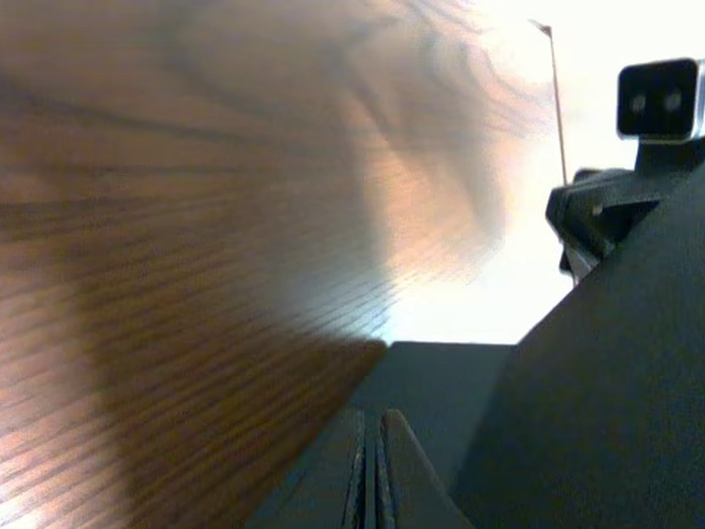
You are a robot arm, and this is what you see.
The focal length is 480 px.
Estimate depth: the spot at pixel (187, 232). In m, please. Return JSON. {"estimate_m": 0.186}
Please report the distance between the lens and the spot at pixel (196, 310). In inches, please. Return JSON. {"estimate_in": 7.4}
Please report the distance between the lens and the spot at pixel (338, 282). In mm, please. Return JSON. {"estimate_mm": 267}
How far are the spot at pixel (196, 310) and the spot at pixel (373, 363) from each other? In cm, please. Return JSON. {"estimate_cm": 13.7}
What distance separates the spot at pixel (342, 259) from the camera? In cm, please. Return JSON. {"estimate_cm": 27.2}
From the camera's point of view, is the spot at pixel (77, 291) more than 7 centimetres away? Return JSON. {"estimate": true}
